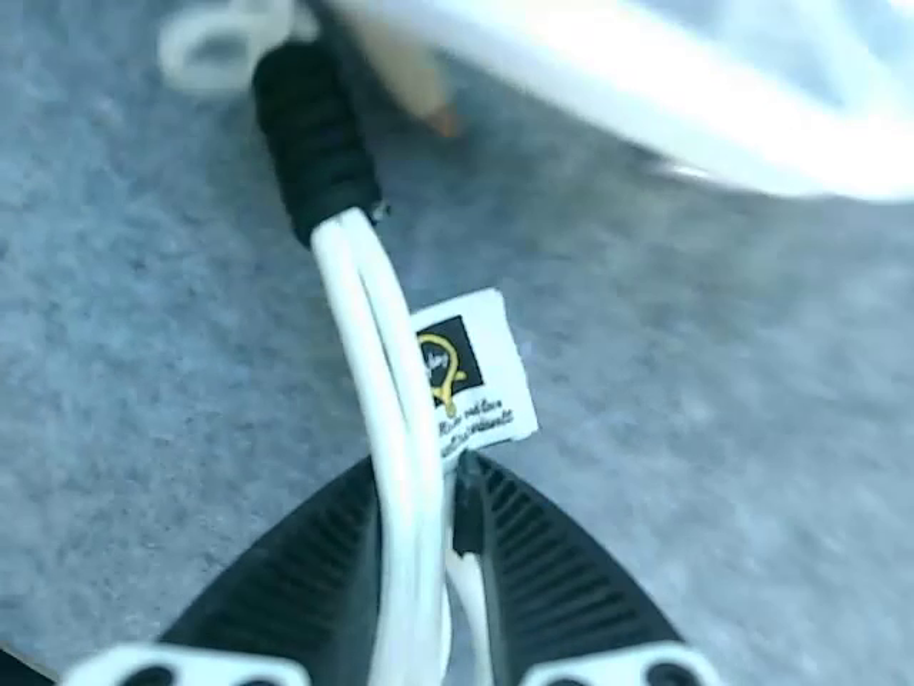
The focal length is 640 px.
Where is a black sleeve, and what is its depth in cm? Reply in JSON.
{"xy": [312, 136], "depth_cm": 11.2}
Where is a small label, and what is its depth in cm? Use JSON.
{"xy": [464, 375], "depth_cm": 12.9}
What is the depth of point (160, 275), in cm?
13.5
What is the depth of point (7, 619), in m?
0.156
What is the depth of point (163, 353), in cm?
13.9
